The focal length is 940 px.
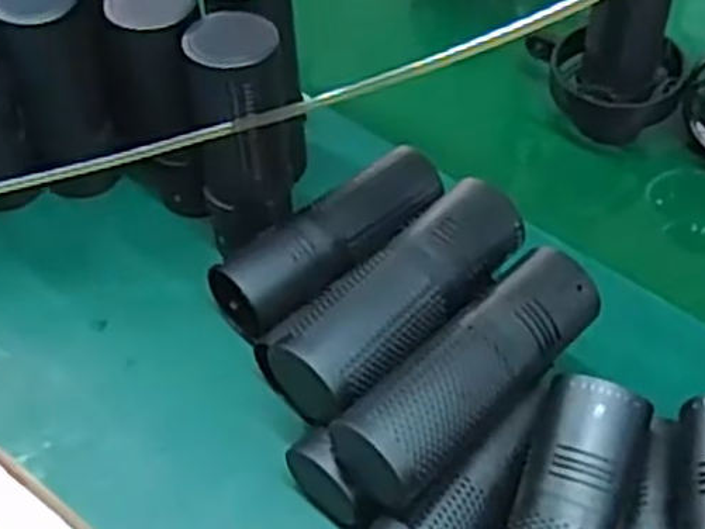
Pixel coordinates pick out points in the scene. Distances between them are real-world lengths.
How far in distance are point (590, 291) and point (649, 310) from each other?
13.3 centimetres

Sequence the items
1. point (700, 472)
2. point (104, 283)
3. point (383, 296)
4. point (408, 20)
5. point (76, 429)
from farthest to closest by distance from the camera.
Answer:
point (408, 20) > point (104, 283) > point (76, 429) > point (383, 296) > point (700, 472)

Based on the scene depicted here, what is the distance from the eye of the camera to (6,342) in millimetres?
600

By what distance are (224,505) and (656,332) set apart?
302mm

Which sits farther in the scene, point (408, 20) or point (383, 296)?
point (408, 20)

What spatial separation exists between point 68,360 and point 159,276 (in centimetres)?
8.2

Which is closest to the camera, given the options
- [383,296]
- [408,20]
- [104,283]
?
[383,296]

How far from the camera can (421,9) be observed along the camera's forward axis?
908mm

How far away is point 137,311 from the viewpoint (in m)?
0.61

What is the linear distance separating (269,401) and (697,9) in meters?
1.44

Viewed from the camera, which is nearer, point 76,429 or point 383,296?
point 383,296

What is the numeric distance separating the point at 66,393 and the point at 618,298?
0.36 metres

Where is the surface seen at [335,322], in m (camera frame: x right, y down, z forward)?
(-0.009, 0.031, 0.500)

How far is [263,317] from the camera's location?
0.57m

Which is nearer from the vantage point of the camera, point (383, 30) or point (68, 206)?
point (68, 206)

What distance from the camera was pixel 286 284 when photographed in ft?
1.88

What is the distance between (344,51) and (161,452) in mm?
494

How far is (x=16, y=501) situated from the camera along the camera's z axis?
55.6 centimetres

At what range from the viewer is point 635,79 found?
69.9 centimetres

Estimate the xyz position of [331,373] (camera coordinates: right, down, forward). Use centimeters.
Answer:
(-1.1, 5.5, 47.7)

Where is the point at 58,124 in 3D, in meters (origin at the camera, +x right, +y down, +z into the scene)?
(-0.190, -0.091, 0.612)

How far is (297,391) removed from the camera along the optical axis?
53.5cm

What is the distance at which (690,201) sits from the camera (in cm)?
74.1
